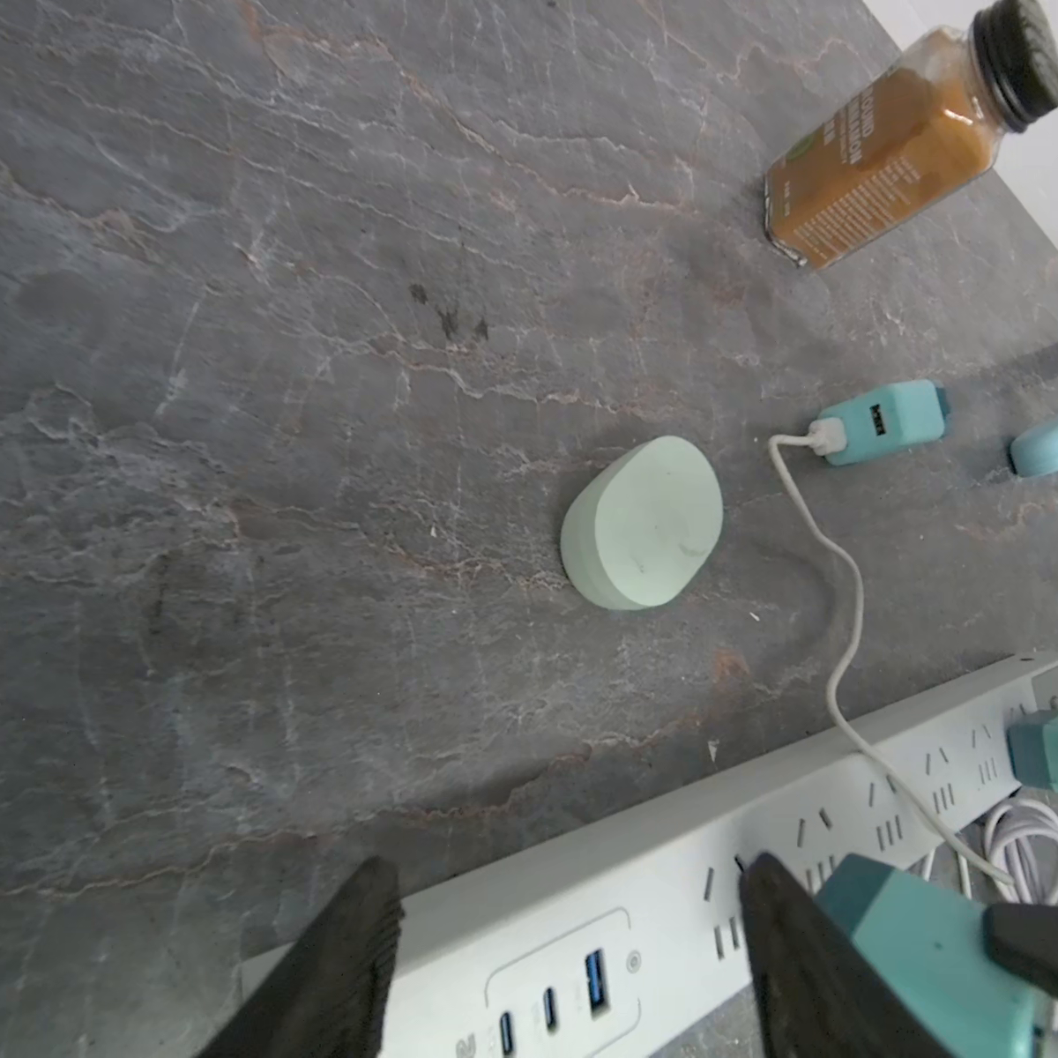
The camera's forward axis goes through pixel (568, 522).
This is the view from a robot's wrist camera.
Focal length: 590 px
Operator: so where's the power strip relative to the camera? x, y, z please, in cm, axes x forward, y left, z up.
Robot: 15.4, -2.4, -7.7
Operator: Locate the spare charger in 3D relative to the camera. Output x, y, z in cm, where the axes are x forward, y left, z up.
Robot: 25.8, -13.7, 4.4
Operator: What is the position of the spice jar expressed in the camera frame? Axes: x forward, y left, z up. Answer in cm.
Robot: 23.0, -13.2, 14.5
